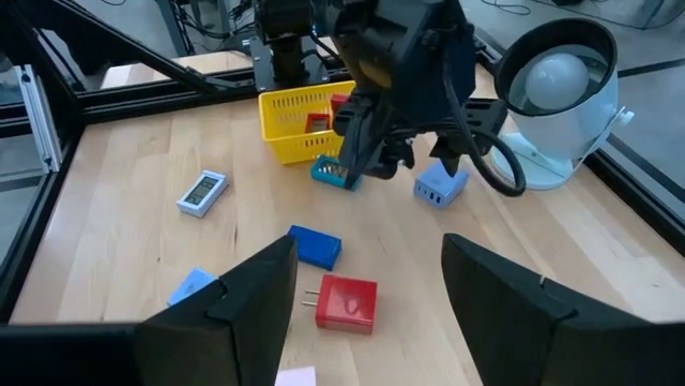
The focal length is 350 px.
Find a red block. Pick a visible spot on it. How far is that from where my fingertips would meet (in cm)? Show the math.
Where the fingertips would meet: pixel (375, 251), depth ≈ 10.9 cm
Red block: pixel (346, 305), depth ≈ 32.7 cm
Forward = object depth − fingertip depth = 32.7 − 10.9 = 21.8 cm
Right of the fingertips ≈ -0.6 cm
Down from the fingertips ≈ 8.8 cm
Straight-line distance = √(forward² + right² + down²) = √(21.8² + (-0.6)² + 8.8²) = 23.5 cm
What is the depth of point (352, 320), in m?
0.319
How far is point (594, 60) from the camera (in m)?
0.353
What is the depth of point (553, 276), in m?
0.369
